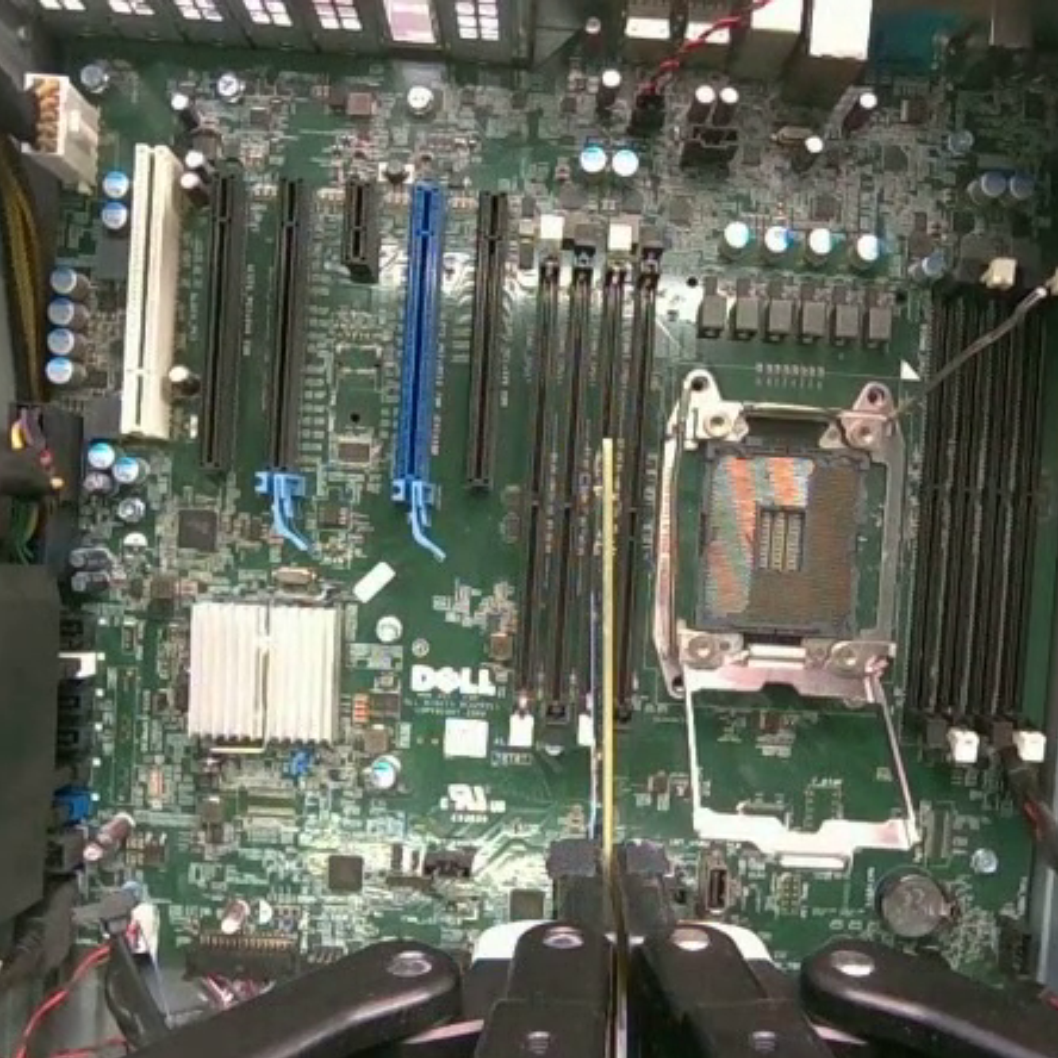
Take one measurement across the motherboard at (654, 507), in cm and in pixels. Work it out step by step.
True size ~ 30.9 cm
Endpoints: (82, 507), (1056, 507)
Size in the image = 1056 - 82 = 974 px
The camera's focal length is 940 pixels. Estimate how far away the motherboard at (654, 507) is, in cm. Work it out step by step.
Distance from the camera = focal length * true size / size in the image = 940 * 30.9 / 974 = 29.8 cm
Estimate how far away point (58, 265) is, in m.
0.288
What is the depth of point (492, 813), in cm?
29.9
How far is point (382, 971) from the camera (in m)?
0.102
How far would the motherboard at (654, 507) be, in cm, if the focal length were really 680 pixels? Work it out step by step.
Distance from the camera = focal length * true size / size in the image = 680 * 30.9 / 974 = 21.6 cm
